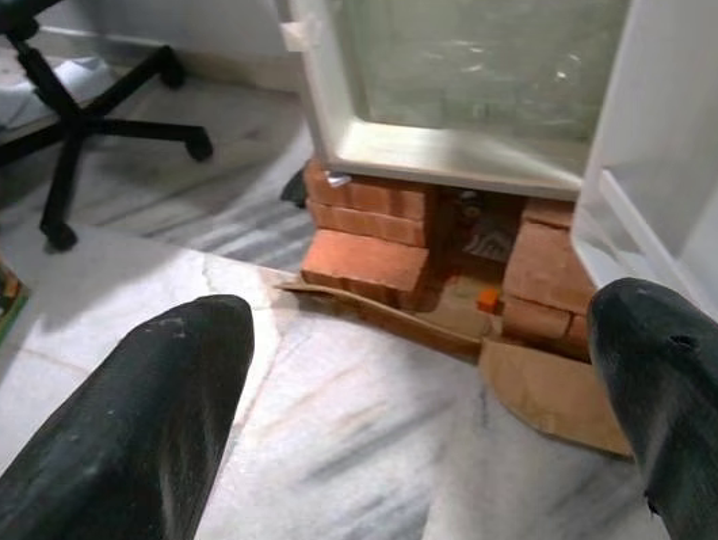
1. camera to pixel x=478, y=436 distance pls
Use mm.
800 mm.
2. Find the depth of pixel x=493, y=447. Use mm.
788 mm.
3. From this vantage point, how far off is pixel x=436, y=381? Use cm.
86.0 cm.
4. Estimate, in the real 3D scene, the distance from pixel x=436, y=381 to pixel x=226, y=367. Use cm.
80.1 cm.
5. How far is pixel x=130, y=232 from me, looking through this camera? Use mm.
1152 mm.
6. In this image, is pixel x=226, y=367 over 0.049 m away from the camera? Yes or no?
Yes.
